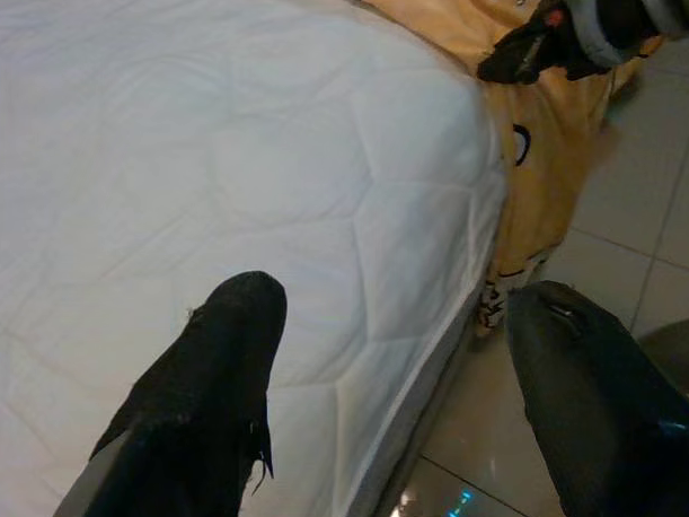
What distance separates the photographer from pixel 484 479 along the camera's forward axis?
802 millimetres

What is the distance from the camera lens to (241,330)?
7.7cm

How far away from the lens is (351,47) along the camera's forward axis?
0.40 m

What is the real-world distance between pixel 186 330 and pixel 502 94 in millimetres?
382

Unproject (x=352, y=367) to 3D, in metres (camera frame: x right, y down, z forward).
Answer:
(0.005, 0.072, 0.303)

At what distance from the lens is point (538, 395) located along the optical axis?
0.09m

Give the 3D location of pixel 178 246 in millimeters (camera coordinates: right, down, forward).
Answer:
(-115, -8, 321)

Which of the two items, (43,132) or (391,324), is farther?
(43,132)

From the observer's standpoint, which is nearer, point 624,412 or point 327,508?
point 624,412

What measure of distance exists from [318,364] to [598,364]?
23.7cm

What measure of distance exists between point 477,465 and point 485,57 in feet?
2.31

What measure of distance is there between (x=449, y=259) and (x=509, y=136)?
132mm

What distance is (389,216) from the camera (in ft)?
1.10

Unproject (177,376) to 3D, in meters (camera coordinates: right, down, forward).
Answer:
(-0.024, 0.017, 0.066)

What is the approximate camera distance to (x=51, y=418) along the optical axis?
26.9cm

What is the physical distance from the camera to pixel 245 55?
409 millimetres

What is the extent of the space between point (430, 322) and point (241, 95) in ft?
0.79

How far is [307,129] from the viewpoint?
14.24 inches

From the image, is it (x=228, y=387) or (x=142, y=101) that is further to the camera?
(x=142, y=101)

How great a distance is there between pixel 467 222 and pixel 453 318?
3.16 inches

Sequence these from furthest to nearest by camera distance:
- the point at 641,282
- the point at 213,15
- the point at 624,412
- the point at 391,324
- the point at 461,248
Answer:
the point at 641,282
the point at 213,15
the point at 461,248
the point at 391,324
the point at 624,412

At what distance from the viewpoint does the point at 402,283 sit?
328 millimetres

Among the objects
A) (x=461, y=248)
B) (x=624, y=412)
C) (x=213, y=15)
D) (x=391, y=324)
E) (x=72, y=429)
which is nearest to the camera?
(x=624, y=412)
